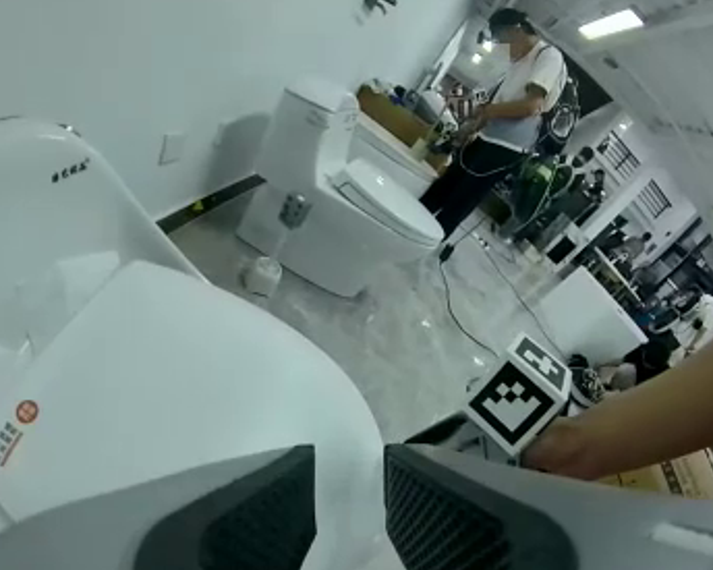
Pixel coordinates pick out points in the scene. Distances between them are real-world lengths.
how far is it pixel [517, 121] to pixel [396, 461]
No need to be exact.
188 centimeters
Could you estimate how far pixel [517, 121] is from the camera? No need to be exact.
149 centimeters
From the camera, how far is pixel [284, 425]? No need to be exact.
34 centimeters
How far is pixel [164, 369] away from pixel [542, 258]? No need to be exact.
516 centimeters
